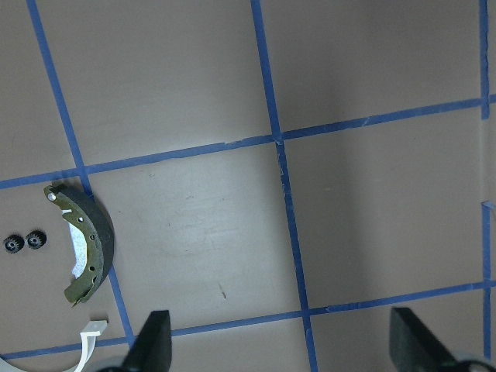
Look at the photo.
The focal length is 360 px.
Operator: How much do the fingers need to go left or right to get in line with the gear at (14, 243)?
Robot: left 31 cm
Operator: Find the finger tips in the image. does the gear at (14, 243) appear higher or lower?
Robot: higher
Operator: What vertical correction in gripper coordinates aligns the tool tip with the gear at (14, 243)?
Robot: down 4 cm
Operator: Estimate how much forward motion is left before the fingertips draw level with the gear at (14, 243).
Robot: roughly 28 cm
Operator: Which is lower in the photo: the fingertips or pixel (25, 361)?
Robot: pixel (25, 361)
